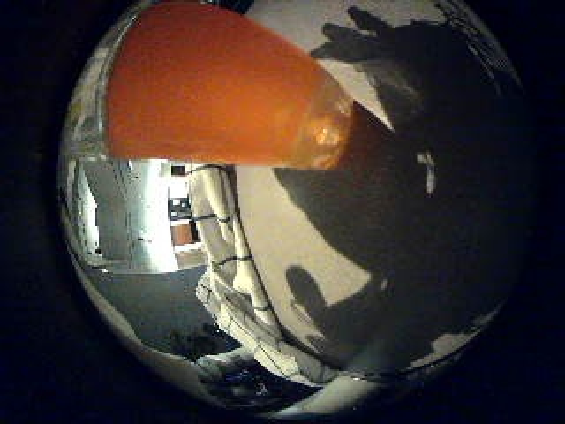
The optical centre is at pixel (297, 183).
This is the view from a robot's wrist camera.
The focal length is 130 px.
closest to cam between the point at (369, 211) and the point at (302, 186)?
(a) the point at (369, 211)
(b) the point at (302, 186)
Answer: a
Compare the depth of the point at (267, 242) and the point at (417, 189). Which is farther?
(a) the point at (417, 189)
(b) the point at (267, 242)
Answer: b
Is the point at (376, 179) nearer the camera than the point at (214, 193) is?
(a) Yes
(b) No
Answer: a
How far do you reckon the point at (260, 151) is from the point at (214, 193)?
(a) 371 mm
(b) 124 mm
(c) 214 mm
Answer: b
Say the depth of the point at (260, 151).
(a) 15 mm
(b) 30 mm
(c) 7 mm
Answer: b
